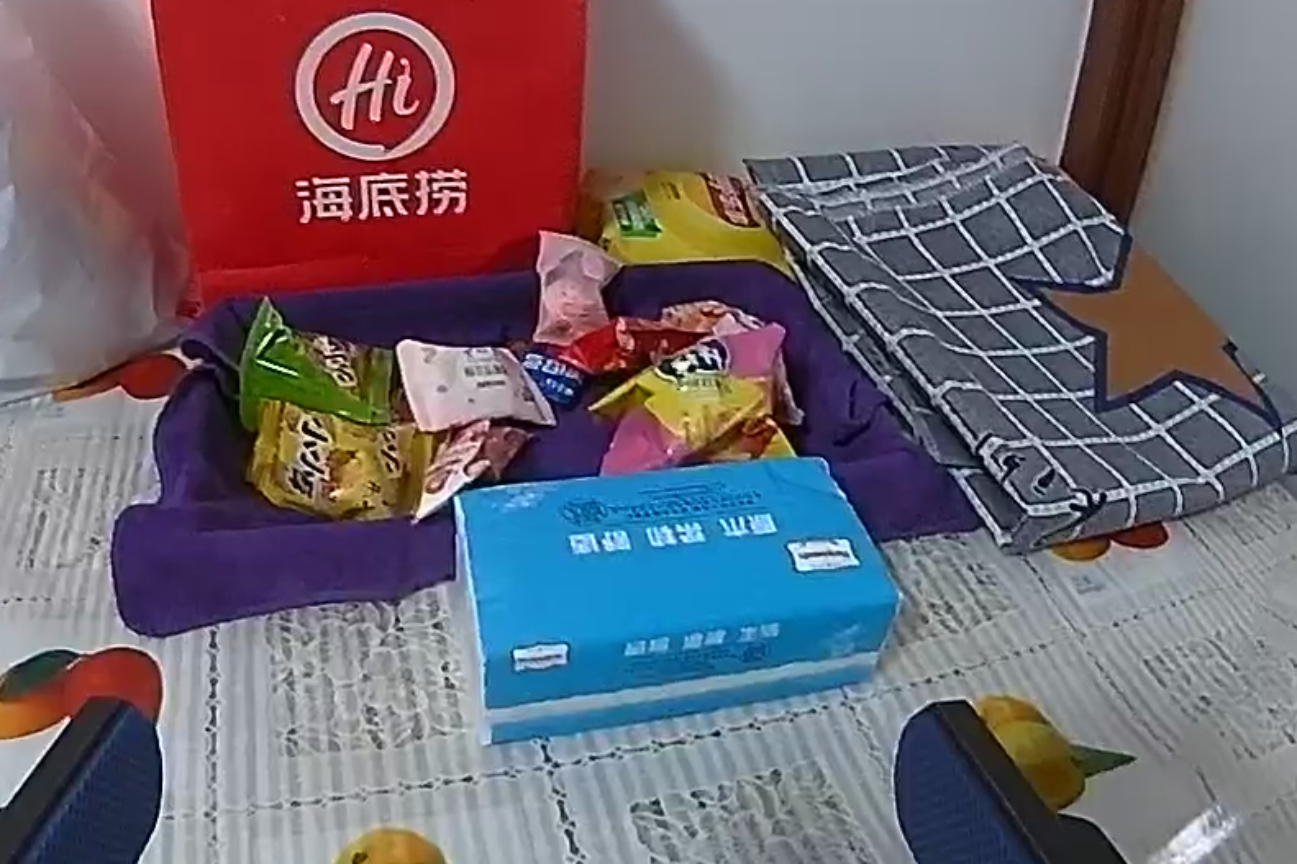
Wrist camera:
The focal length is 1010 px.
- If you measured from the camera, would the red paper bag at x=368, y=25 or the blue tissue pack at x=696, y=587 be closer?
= blue tissue pack
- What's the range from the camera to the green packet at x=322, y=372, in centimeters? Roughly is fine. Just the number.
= 47
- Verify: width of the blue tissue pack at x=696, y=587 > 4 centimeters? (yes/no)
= yes
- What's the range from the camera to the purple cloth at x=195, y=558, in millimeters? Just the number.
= 394
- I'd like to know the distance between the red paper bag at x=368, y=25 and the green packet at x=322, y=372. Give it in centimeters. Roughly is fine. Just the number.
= 18
